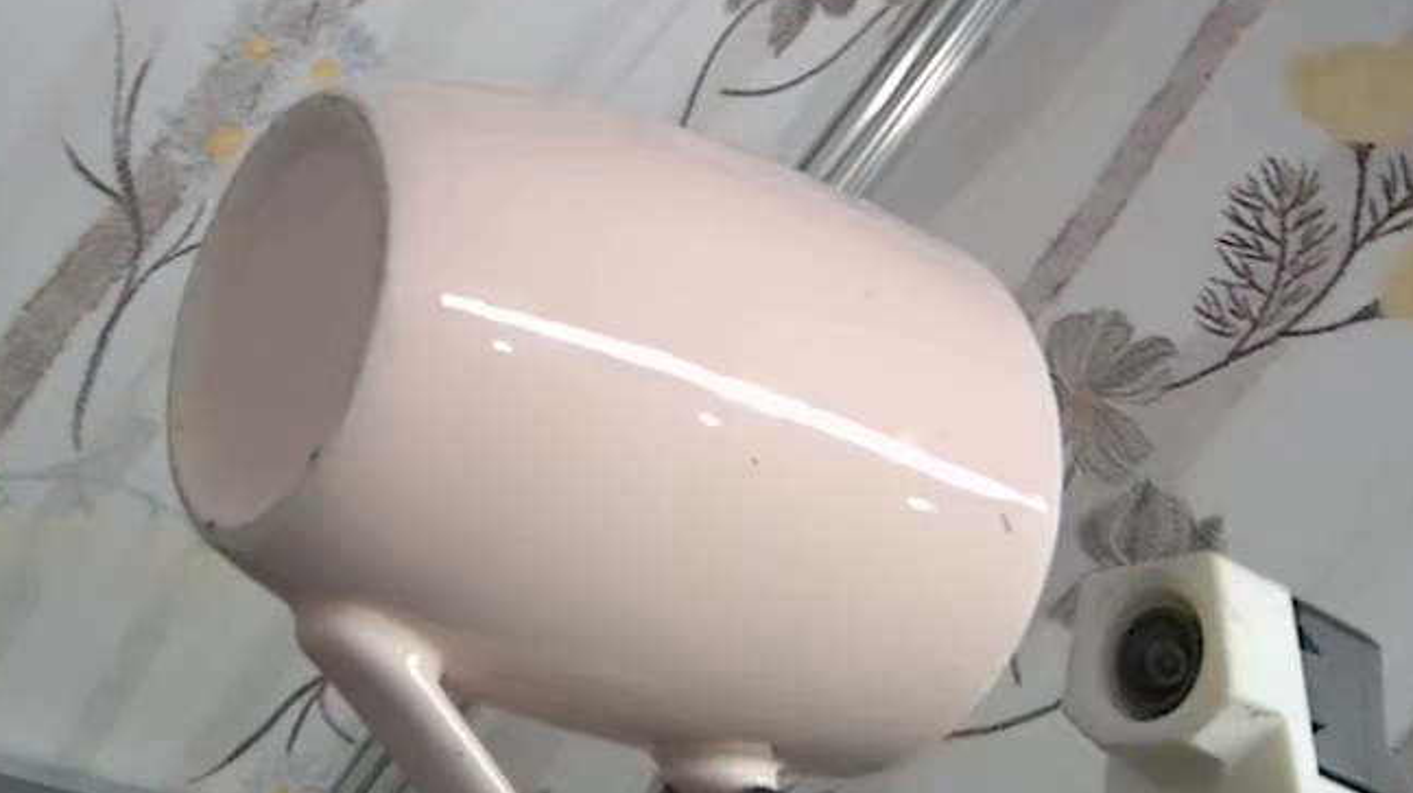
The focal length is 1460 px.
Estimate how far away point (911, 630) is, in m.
0.185
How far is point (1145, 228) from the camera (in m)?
0.861
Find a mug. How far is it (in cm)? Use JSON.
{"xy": [634, 448], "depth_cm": 16.4}
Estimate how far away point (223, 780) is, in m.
0.931
